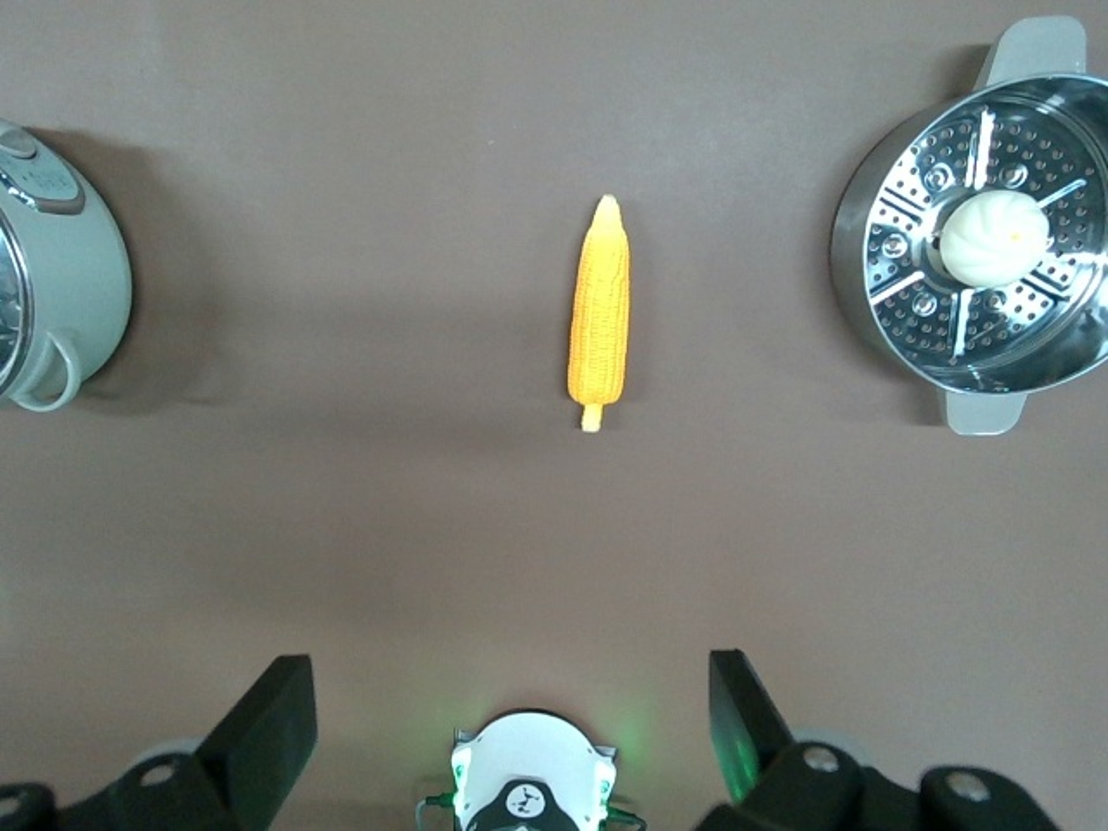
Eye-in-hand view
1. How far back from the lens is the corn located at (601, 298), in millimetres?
561 mm
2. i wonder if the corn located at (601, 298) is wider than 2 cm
Yes
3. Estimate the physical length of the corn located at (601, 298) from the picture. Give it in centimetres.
20.7 cm
